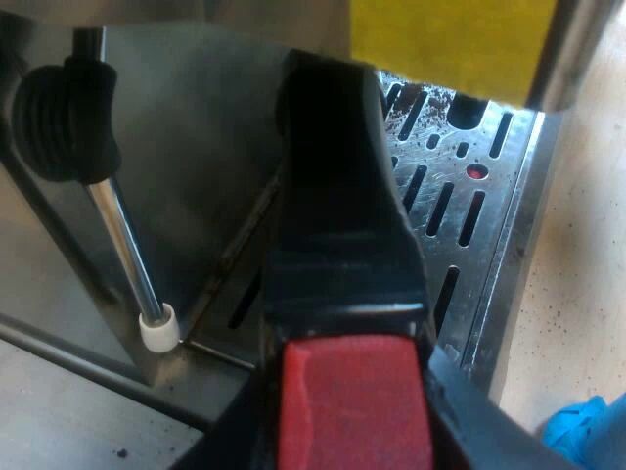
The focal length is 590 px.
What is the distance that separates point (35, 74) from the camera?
13.4 centimetres

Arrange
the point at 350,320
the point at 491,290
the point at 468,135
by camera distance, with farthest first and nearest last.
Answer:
the point at 468,135, the point at 491,290, the point at 350,320

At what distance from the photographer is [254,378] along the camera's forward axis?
0.323ft

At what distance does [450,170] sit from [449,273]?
0.211ft

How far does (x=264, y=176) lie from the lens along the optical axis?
29.3 cm

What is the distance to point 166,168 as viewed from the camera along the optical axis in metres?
0.207

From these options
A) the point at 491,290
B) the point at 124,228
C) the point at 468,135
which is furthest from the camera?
the point at 468,135

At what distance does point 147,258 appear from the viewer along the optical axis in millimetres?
210

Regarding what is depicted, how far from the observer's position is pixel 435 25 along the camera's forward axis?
69 mm

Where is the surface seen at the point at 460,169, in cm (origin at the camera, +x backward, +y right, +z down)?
(-30.6, 7.2, -4.1)

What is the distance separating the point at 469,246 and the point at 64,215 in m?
0.177

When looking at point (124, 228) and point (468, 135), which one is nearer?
point (124, 228)

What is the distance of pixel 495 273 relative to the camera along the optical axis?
26.8 centimetres

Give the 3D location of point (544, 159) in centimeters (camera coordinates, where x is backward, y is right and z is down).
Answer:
(-31.1, 11.6, -4.7)

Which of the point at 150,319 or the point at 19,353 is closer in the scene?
the point at 150,319

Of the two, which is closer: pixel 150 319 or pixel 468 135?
pixel 150 319

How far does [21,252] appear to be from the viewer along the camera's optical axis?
0.198 m

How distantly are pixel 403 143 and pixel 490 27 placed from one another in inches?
10.05

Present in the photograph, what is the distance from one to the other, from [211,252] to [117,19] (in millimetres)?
167

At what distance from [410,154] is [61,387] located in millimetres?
199

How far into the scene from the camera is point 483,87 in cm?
7.3

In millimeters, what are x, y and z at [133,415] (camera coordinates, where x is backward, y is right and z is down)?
(-235, -74, 65)

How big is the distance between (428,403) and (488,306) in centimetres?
17.7
